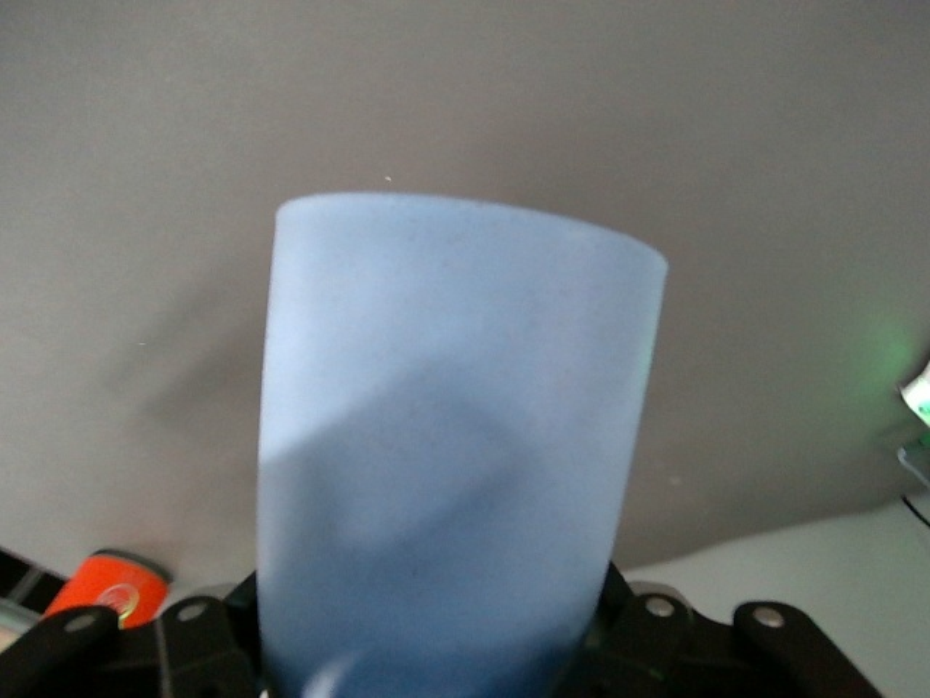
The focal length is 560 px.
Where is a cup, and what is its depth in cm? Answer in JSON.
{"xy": [459, 345], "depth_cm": 8.3}
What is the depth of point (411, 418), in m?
0.086
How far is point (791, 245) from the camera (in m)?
0.501
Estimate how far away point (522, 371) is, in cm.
8.5
